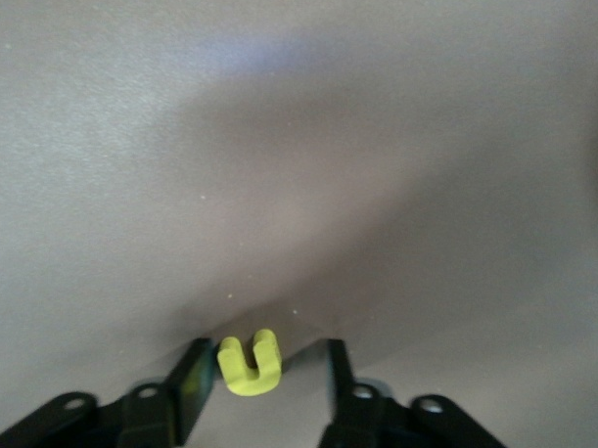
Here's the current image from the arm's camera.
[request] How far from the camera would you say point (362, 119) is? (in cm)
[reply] 13.5cm, roughly.
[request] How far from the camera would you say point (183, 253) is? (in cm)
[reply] 14.2cm, roughly.
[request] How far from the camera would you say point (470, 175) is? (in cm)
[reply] 14.3cm, roughly.
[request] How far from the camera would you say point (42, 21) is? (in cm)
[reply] 11.9cm, roughly.
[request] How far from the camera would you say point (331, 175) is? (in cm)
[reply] 13.9cm, roughly.
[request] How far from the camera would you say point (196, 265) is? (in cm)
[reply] 14.4cm, roughly.
